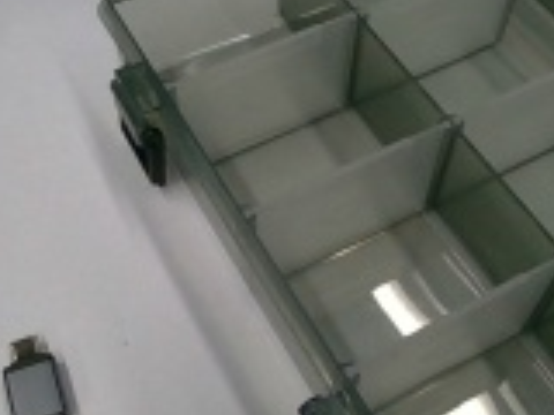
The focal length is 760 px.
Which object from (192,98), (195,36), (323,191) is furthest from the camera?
(195,36)

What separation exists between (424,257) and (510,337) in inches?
1.37

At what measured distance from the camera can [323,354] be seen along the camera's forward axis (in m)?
0.17

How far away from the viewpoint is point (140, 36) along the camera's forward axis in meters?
0.26

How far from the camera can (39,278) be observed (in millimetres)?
227

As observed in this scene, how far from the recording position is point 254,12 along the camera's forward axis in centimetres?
27.5

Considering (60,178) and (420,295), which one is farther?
(60,178)

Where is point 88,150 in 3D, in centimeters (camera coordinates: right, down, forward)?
(-6.4, -1.9, 25.5)

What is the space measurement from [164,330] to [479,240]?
9.5 centimetres

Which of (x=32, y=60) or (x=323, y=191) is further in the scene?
(x=32, y=60)

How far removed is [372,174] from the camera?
20.5cm

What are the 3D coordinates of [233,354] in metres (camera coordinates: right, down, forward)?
(-0.012, 0.042, 0.213)

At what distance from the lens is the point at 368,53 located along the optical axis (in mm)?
234

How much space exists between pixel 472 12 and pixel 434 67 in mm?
22

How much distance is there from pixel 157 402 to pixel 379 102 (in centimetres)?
11.5

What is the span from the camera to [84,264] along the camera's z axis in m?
0.23

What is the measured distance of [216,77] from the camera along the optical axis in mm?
219

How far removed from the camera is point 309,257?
0.734 ft

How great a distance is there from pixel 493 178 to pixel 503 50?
0.315ft

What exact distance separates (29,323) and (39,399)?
1.10 inches

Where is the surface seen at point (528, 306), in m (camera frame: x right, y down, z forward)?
(0.065, 0.026, 0.194)

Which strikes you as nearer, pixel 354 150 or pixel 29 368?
pixel 29 368

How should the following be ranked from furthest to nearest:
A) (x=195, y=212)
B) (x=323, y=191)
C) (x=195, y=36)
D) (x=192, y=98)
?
(x=195, y=36) > (x=195, y=212) > (x=192, y=98) > (x=323, y=191)
